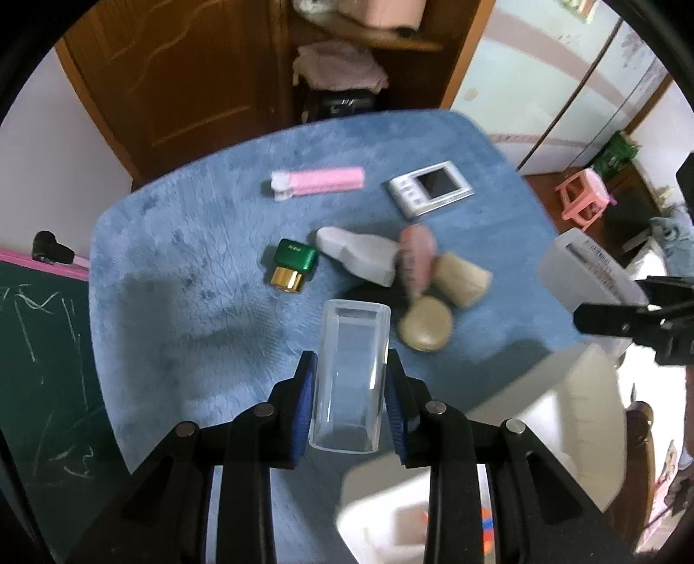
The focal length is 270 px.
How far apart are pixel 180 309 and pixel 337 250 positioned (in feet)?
0.567

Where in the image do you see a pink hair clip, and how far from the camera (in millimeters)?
(319, 182), 271 millimeters

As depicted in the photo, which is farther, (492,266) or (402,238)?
(492,266)

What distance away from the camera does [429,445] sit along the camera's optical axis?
0.064 metres

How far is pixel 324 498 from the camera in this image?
193 millimetres

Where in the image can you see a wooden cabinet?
(182, 73)

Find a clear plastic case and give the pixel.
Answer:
(349, 372)

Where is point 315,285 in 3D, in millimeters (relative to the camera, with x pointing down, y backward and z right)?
(-5, -256, -31)

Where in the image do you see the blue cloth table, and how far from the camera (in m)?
[195, 269], 0.249 m

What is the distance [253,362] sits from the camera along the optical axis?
0.750ft

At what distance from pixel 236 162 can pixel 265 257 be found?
0.150m

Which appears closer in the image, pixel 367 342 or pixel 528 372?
pixel 367 342

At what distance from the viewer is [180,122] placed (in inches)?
33.29

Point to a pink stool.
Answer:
(583, 201)

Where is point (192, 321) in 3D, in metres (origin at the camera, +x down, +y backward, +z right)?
(0.031, -0.233, -0.155)

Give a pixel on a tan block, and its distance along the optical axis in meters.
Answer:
[463,280], 0.246 meters

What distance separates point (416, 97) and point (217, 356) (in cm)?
87.1

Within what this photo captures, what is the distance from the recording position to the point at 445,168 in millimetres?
288

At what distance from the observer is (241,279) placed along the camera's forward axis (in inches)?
9.87

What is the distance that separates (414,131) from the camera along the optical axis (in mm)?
337

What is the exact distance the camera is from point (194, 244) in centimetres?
25.7

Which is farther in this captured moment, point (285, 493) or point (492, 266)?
point (492, 266)

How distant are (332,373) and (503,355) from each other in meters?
0.236
